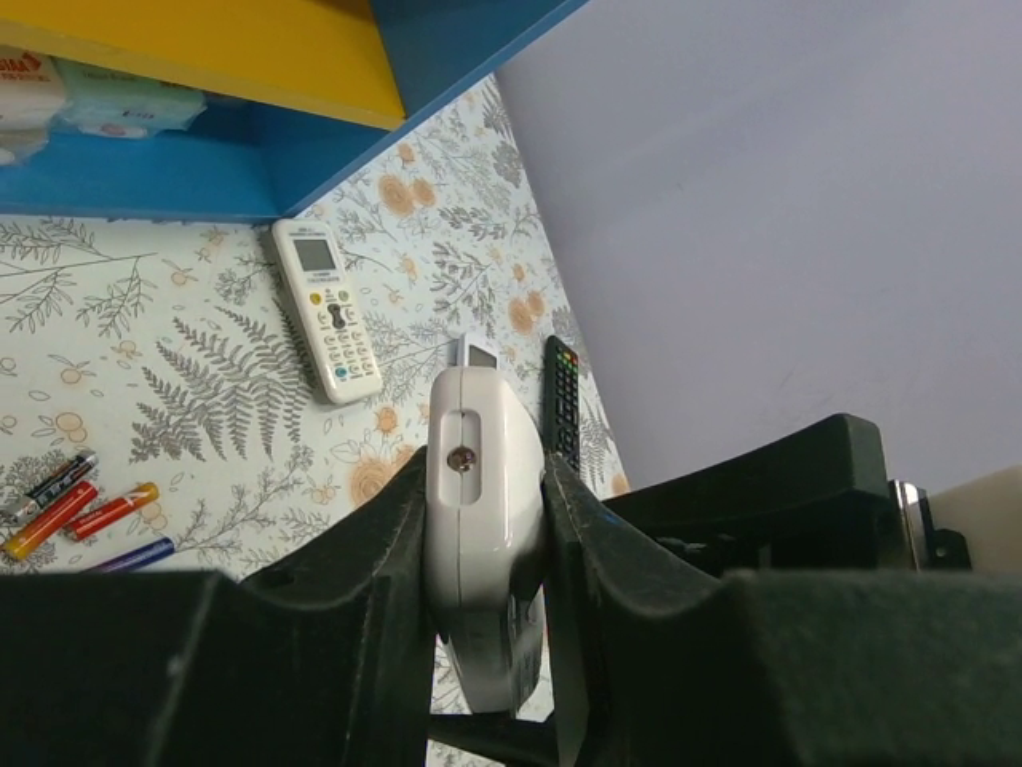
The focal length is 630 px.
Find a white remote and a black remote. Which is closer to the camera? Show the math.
White remote: pixel (316, 280), depth: about 43.0 cm
Black remote: pixel (562, 360), depth: about 67.3 cm
Depths: 43.0 < 67.3
Answer: white remote
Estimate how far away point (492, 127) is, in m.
0.72
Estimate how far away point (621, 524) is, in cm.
9.8
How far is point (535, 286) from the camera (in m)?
0.70
